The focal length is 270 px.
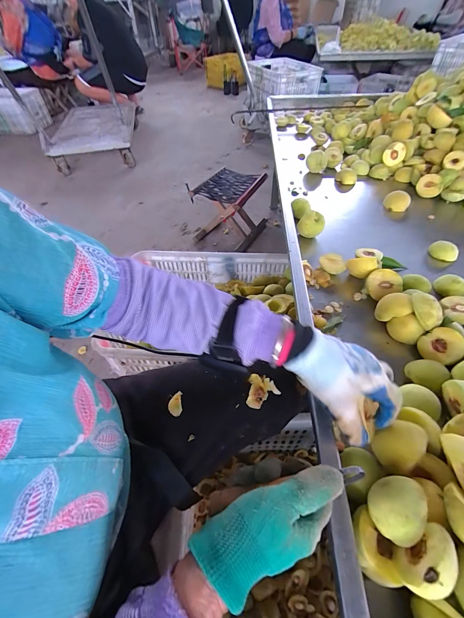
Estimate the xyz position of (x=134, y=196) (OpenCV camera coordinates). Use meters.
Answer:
(-0.580, -0.671, 1.606)

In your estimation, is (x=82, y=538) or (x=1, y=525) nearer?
(x=1, y=525)

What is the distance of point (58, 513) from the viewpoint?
187mm

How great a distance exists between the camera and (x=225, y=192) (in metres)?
1.08

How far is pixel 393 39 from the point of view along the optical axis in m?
1.95

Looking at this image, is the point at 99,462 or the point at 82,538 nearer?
the point at 82,538

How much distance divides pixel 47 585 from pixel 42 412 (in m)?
0.11

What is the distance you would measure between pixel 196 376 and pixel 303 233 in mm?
383

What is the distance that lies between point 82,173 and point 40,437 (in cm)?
201.0

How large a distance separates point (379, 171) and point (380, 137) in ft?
0.43

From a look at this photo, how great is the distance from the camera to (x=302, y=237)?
0.60 metres

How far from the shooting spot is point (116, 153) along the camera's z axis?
173.7cm

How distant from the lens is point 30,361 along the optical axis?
0.20 meters

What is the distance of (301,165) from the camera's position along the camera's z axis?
83.6 cm

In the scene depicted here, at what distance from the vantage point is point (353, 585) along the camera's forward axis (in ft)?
0.75

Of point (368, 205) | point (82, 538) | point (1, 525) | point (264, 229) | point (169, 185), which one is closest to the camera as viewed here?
point (1, 525)

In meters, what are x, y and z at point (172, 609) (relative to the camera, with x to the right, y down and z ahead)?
(-0.039, 0.198, 0.177)

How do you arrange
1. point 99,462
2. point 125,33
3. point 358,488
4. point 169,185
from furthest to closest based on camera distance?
point 125,33 > point 169,185 > point 358,488 > point 99,462

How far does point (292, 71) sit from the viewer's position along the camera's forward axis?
1.78 meters

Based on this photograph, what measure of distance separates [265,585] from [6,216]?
61.9 centimetres

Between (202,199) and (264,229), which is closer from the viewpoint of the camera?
(264,229)

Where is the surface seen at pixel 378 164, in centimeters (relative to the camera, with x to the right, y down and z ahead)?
(42.4, -41.8, 77.9)

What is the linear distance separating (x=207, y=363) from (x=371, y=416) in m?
0.23
